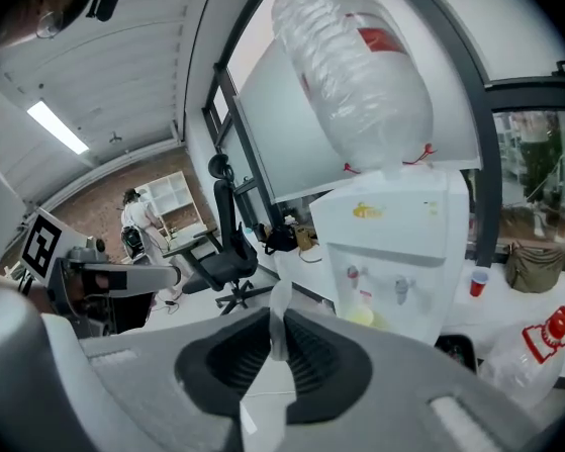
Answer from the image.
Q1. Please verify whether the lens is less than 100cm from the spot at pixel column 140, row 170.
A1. no

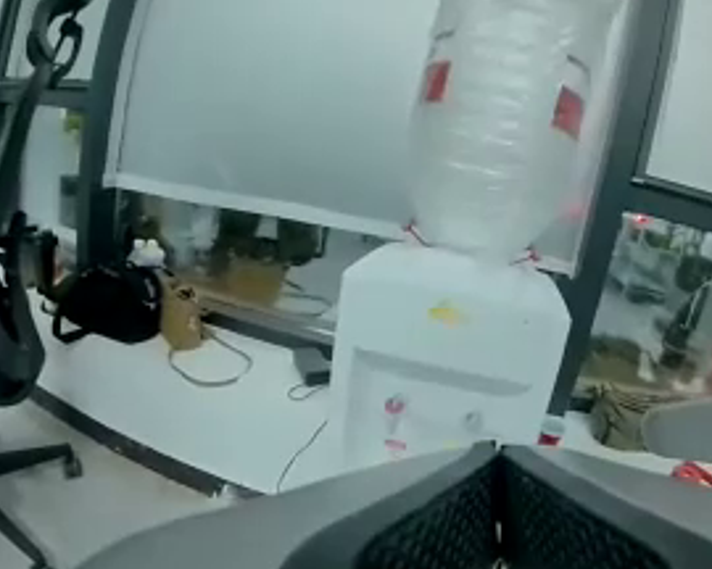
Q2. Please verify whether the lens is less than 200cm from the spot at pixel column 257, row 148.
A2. yes

